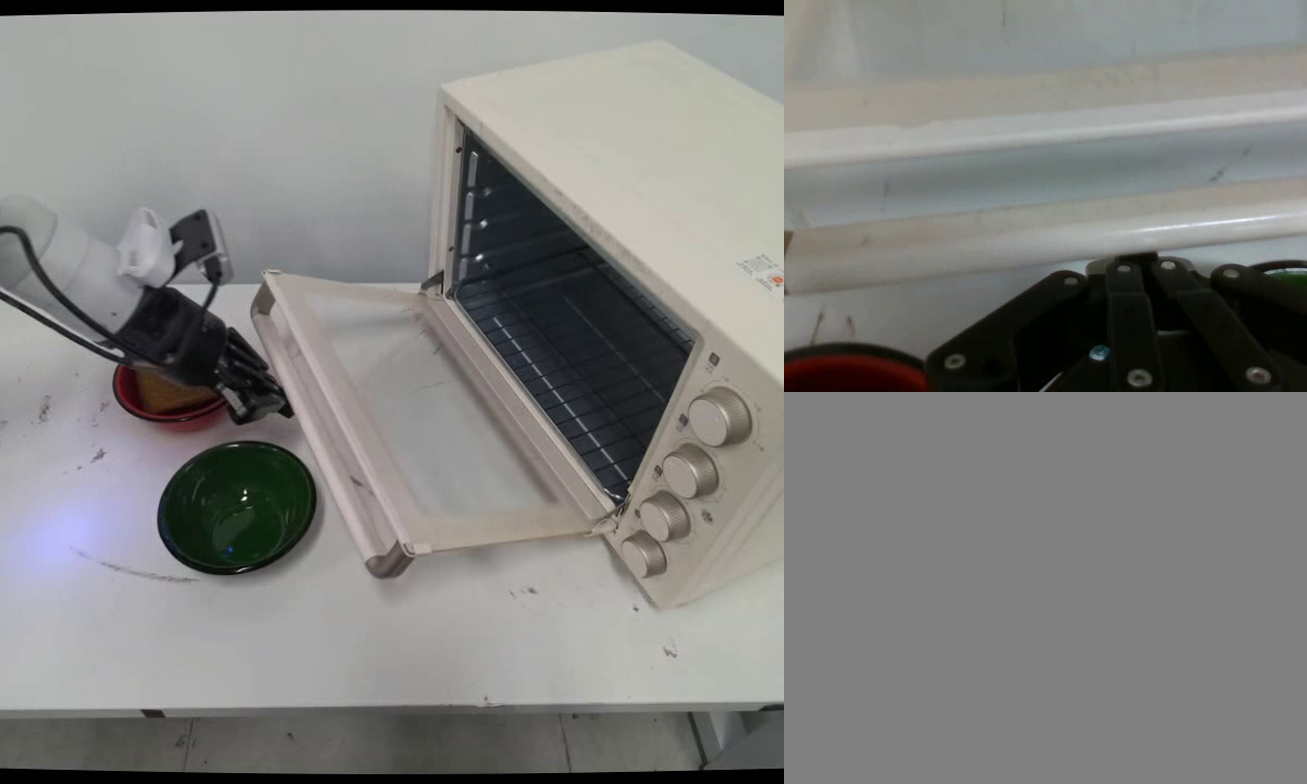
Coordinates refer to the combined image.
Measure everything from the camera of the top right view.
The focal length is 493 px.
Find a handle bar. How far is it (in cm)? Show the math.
Pixel: (1030, 241)
Endpoints: (1042, 205), (1048, 262)
Span in the image = sqrt((1048 - 1042)**2 + (262 - 205)**2) = 57 px
Physical span ~ 2.0 cm
Depth = focal length * physical span / span in the image = 493 * 2.0 / 57 = 17.3 cm
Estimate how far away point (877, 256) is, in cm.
16.1
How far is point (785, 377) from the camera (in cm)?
20.4
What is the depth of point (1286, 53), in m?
0.158
